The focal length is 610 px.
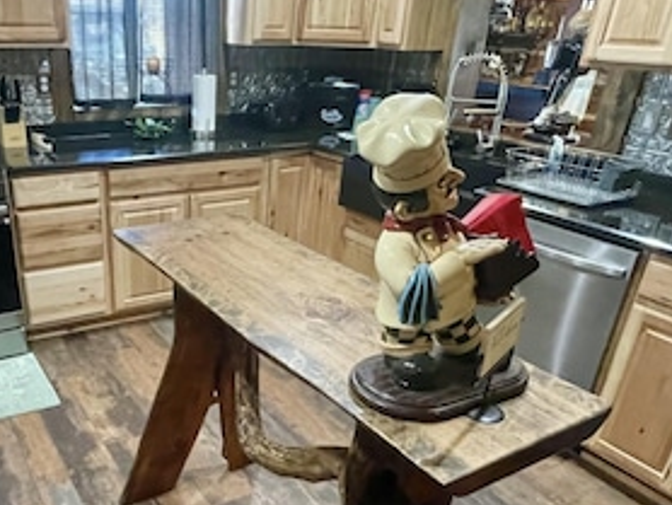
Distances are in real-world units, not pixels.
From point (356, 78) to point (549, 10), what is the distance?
4.23 meters

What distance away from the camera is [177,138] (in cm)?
349

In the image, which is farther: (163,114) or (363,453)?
(163,114)

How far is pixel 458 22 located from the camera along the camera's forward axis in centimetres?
359

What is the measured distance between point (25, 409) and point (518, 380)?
2.07 m

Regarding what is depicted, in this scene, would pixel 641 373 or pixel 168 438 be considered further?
pixel 641 373

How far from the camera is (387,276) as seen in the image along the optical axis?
1090 millimetres

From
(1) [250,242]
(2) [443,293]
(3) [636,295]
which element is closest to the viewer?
(2) [443,293]

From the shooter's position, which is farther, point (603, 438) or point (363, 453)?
point (603, 438)

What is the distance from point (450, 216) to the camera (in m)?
1.12

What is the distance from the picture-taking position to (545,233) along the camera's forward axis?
251cm

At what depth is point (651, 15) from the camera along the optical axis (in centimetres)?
254

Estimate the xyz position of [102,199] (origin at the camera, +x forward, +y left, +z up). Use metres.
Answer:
(2.91, 1.16, 0.26)

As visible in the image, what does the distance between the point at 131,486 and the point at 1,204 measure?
144 centimetres

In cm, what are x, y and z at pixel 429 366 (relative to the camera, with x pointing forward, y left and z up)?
(114, -15, -21)

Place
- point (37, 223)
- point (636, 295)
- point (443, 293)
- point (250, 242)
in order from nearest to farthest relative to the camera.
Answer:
1. point (443, 293)
2. point (250, 242)
3. point (636, 295)
4. point (37, 223)

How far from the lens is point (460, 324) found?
1127mm

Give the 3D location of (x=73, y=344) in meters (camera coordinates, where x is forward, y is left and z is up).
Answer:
(2.98, 1.38, -0.48)

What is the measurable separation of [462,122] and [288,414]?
6.80 feet

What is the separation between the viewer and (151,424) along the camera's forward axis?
6.33ft

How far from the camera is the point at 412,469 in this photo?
1.08 m

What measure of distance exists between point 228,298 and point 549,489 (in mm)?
1589

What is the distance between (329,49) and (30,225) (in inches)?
88.8
